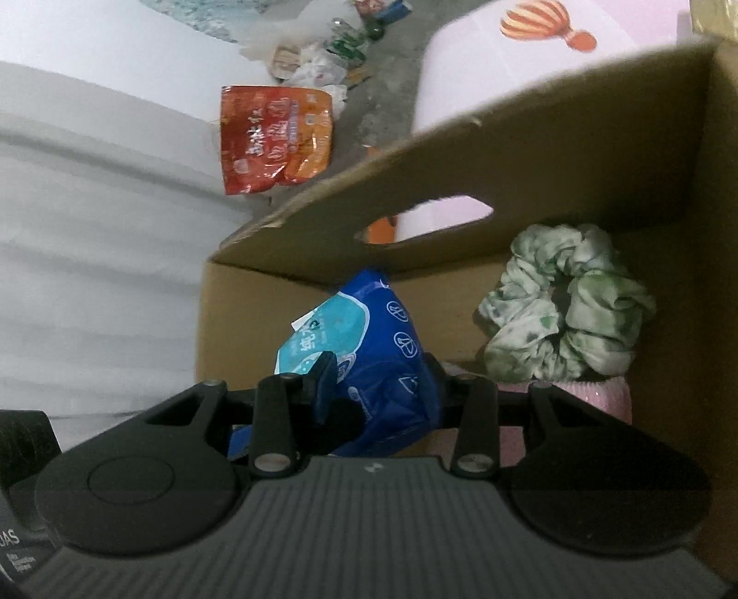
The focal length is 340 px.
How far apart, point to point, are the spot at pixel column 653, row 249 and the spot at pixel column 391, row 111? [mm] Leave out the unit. 1041
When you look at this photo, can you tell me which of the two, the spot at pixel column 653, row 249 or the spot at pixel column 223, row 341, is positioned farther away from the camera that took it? spot at pixel column 223, row 341
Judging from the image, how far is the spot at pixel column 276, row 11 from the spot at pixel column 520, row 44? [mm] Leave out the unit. 1592
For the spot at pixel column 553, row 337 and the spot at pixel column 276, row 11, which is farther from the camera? spot at pixel column 276, row 11
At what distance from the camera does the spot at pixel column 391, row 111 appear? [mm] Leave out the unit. 1016
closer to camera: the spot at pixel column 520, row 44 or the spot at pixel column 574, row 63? spot at pixel column 574, row 63
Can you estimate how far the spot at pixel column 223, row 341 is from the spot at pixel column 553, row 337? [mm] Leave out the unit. 203
